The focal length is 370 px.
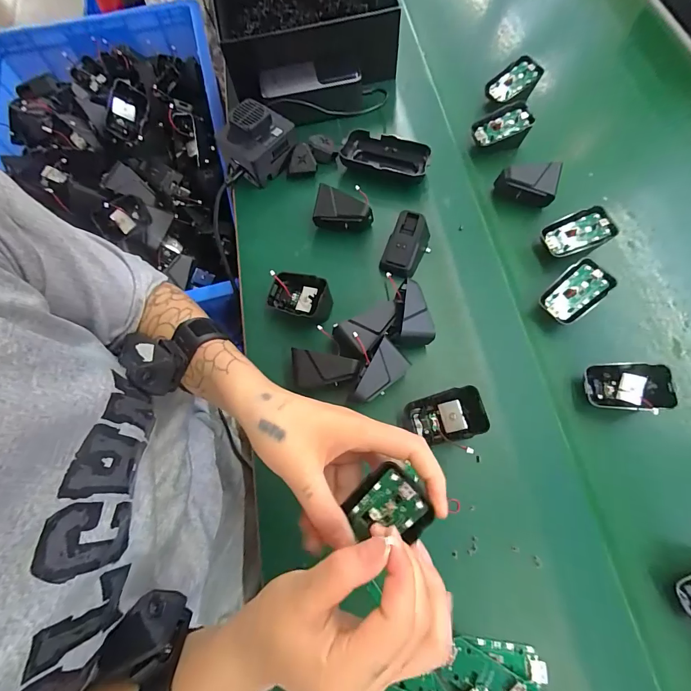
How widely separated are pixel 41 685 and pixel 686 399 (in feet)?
1.791

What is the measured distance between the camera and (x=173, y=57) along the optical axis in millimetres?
710

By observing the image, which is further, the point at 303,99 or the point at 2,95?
the point at 2,95

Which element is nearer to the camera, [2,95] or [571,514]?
[571,514]

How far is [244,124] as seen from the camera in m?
0.437

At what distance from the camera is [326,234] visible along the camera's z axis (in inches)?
18.00

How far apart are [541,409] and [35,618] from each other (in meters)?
0.422

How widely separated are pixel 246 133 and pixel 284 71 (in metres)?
0.109

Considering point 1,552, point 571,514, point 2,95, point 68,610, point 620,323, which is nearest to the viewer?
point 1,552

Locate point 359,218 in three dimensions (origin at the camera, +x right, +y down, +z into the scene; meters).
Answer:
(0.016, -0.144, 0.414)

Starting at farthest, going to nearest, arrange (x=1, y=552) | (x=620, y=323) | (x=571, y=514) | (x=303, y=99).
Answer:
(x=303, y=99) → (x=620, y=323) → (x=571, y=514) → (x=1, y=552)

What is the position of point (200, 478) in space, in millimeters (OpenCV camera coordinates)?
(-145, 133, 367)

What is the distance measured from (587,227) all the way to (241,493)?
1.574ft

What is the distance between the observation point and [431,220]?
1.459 ft

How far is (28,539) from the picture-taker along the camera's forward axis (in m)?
0.196

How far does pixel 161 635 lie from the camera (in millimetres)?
238

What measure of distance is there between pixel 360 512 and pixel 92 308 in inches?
10.27

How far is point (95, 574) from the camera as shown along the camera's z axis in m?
0.225

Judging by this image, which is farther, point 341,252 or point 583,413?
point 341,252

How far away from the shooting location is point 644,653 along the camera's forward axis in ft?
0.988

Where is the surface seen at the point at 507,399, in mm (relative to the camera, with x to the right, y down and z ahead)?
(177, 59, 400)

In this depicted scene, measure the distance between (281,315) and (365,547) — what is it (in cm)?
26.6

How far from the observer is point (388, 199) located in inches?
17.95
